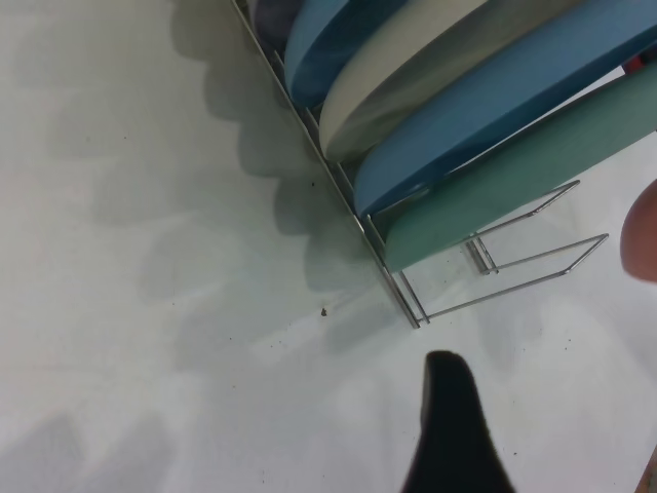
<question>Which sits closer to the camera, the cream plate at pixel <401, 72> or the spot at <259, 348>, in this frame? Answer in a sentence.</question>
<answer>Weighing the cream plate at pixel <401, 72> against the spot at <259, 348> for camera distance, the nearer is the cream plate at pixel <401, 72>.</answer>
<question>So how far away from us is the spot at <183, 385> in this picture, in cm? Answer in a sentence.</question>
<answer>Relative to the camera, the spot at <183, 385> sits at a depth of 27.6 centimetres.</answer>
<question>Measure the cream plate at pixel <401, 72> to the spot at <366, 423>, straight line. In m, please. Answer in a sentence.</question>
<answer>The distance separating the cream plate at pixel <401, 72> and the spot at <366, 423> is roughly 0.178 metres.</answer>
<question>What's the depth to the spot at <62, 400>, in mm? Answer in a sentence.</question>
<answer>The z-distance from the camera to the spot at <62, 400> is 246 millimetres.</answer>
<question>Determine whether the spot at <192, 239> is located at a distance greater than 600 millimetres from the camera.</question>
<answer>No</answer>
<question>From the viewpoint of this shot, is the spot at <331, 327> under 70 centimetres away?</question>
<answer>Yes</answer>
